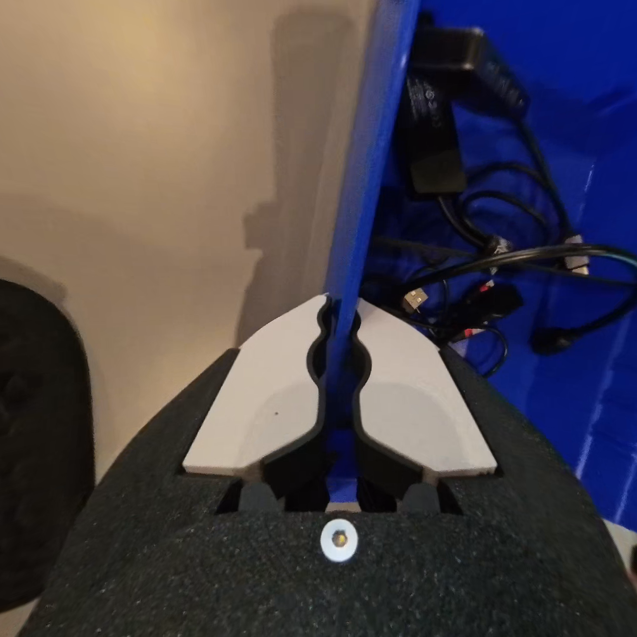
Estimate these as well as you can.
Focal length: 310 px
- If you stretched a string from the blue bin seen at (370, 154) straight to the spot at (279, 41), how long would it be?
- Close to 129 mm.
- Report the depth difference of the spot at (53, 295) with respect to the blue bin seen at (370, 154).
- Approximately 75 mm.
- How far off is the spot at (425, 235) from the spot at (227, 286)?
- It's about 130 mm.
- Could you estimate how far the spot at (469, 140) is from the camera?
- Depth: 201 mm.
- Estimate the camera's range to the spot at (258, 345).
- The spot at (258, 345) sits about 97 mm away.
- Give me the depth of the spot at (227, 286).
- It's roughly 192 mm from the lens.
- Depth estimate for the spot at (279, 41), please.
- Looks like 176 mm.
